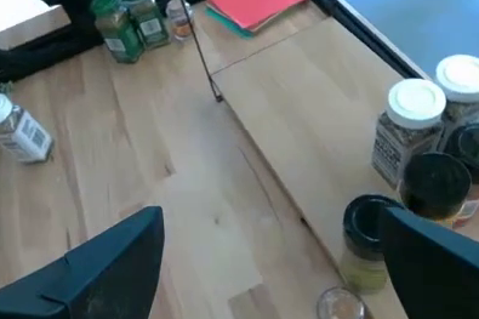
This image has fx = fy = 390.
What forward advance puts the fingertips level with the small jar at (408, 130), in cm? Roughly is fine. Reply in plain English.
Projected onto the approach axis, the distance from the fingertips to the small jar at (408, 130) comes to 22 cm.
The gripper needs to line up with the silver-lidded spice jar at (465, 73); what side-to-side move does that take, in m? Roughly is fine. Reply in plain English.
I need to move sideways to line up with the silver-lidded spice jar at (465, 73), and the move is 0.18 m right.
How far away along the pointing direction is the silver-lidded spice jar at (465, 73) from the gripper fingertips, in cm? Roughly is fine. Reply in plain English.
In the gripper's forward direction, the gap from the tips to the silver-lidded spice jar at (465, 73) measures 23 cm.
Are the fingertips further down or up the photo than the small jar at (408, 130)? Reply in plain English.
The fingertips are further down in the photo.
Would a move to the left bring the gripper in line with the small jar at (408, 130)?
no
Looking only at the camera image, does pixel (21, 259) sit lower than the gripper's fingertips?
Yes.
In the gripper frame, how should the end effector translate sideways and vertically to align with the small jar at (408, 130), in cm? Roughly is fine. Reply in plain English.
The sideways and vertical offset from the gripper's axis to the small jar at (408, 130) is 13 cm right and 4 cm down.
